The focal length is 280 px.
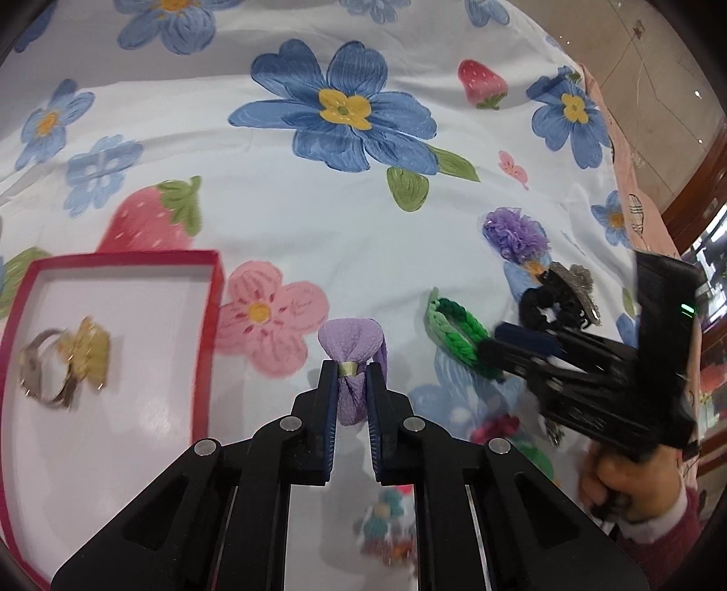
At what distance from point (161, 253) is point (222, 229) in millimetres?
55

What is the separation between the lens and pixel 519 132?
399 mm

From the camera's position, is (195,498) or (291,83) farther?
(291,83)

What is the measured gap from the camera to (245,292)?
180mm

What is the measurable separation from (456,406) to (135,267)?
250 mm

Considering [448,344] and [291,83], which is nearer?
[448,344]

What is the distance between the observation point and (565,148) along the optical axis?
39.0cm

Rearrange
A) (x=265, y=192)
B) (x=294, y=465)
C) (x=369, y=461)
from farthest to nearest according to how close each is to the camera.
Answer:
(x=265, y=192)
(x=369, y=461)
(x=294, y=465)

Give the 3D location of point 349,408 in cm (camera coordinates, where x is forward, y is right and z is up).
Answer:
(11.4, -0.1, -4.7)

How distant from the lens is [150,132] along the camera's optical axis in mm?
206

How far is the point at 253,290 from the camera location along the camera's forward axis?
0.182 m

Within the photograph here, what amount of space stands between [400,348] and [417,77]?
0.422 m

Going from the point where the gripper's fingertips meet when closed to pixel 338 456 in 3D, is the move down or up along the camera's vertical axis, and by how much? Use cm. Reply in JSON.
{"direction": "down", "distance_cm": 5.4}

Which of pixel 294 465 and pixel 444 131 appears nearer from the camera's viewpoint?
pixel 294 465

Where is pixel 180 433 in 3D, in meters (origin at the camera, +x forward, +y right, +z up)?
(0.126, -0.097, -0.077)

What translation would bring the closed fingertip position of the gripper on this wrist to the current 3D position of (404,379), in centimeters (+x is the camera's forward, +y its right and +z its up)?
(4.4, 3.5, -1.7)

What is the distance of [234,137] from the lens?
0.780 ft

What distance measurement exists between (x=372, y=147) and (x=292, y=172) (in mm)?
111

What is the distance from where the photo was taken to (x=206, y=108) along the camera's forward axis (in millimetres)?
240

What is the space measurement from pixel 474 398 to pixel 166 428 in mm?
205

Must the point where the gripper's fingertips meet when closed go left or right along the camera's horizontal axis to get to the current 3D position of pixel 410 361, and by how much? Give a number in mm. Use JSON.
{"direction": "right", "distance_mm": 41}

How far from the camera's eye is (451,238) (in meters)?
0.254

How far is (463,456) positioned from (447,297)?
16.5 centimetres

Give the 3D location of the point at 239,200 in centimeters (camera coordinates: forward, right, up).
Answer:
(20.8, -9.1, 8.2)

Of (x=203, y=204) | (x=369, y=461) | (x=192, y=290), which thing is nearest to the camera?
(x=369, y=461)

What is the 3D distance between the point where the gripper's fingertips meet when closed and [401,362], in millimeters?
61

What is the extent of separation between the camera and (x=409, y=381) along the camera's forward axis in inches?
6.90
